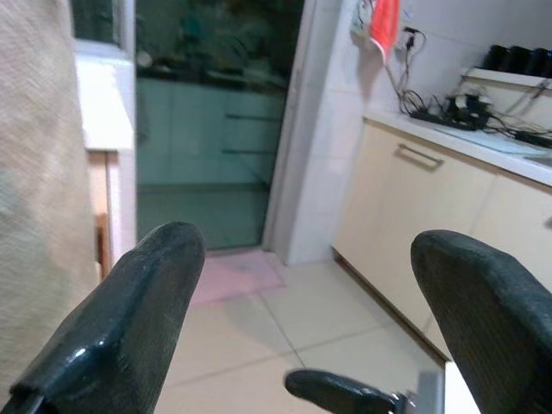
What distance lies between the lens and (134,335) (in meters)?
0.06

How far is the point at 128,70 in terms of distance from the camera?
3.182 feet

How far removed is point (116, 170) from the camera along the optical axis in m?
0.63

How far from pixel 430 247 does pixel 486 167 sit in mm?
1097

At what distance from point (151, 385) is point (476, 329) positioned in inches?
2.65

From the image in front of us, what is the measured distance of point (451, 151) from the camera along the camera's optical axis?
1.11m

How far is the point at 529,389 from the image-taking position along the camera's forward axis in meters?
0.06

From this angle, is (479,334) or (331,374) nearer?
(479,334)

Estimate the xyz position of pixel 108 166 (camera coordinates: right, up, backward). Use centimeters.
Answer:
(-30.7, 8.2, -62.1)

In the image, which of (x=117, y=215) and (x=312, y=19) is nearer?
(x=117, y=215)

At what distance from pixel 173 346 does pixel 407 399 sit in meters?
0.21

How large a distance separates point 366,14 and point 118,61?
0.80 metres

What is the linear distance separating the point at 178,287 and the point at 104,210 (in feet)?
2.12

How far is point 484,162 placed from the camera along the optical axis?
102.9cm

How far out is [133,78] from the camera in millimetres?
982

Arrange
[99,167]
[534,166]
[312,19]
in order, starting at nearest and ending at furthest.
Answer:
[99,167] → [534,166] → [312,19]

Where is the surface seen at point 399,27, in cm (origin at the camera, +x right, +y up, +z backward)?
(41.8, 64.9, -121.8)

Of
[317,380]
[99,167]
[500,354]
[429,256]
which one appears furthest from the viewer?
[99,167]

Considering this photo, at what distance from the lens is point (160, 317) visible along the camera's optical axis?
0.231 feet

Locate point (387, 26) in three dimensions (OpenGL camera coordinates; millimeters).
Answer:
(348, 604, -1129)

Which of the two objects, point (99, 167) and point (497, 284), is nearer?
point (497, 284)

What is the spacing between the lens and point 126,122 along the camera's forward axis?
627mm
